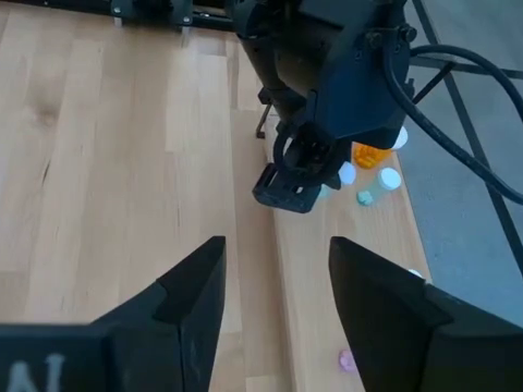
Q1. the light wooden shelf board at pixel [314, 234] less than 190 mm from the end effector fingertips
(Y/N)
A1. N.

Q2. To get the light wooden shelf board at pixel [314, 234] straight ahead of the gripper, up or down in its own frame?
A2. Down.

